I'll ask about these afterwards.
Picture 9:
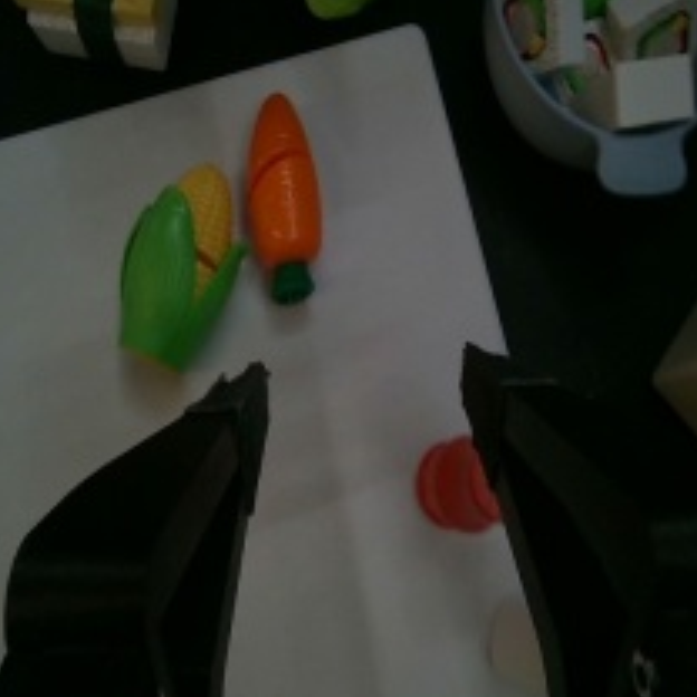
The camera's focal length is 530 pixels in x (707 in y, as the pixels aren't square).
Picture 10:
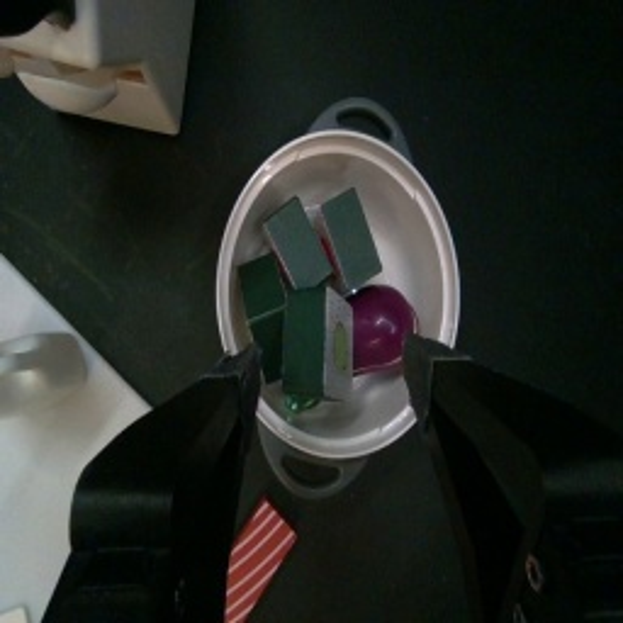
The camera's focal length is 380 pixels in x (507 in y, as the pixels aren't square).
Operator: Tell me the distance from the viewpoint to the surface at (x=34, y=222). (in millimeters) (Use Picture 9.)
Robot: 265 mm.
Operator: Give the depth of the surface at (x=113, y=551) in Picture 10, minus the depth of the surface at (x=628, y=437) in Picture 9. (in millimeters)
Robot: -23 mm.
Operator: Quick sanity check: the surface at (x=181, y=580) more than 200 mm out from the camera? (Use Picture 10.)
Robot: No.
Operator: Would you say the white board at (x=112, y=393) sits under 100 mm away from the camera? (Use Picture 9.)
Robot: No.
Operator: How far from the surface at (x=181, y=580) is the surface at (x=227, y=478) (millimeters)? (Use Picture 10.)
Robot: 38 mm.
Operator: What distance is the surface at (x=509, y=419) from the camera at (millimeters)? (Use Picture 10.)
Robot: 84 mm.
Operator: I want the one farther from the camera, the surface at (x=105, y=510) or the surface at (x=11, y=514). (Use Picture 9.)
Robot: The surface at (x=11, y=514).
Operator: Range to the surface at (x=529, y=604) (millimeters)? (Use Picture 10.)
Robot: 77 mm.
